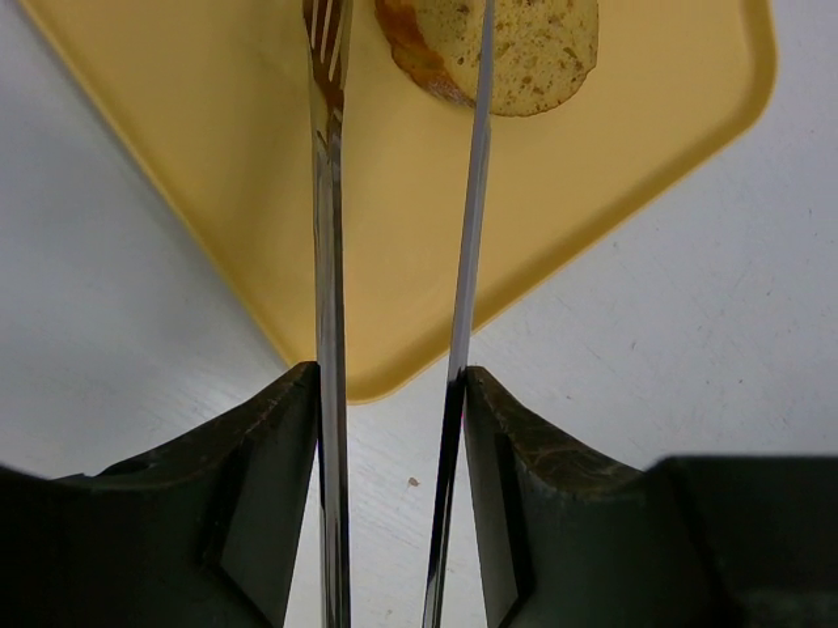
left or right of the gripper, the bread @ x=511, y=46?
right
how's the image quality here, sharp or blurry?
it's a bit soft and slightly dim, but the main things are still easy to make out.
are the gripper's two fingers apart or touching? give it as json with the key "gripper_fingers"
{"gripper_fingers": "apart"}
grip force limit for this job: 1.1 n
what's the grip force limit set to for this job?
the grip force limit is 1.1 n.
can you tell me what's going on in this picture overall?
a wrist or gripper camera is looking down at a yellow tray or board with rounded corners on a pale surface. a fork and a knife reach up through the middle, with dark gripper fingers at the bottom. at the top, a round piece of what looks like bread sits on the yellow surface.
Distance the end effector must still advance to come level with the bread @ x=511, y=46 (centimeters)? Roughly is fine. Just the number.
13
